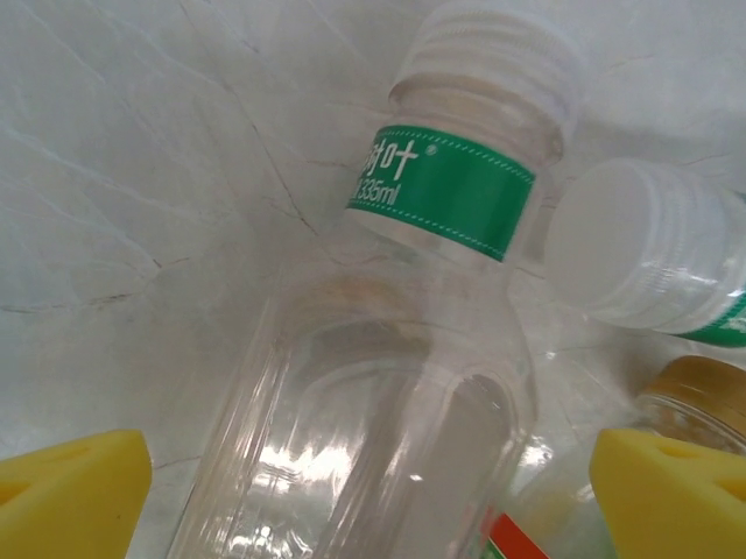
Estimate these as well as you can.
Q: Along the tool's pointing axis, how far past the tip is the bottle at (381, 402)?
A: It's 39 millimetres.
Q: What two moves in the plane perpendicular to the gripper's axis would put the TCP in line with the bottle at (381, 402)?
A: The gripper should go 4 millimetres right and 20 millimetres down.
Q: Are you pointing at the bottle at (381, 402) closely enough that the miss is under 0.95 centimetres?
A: no
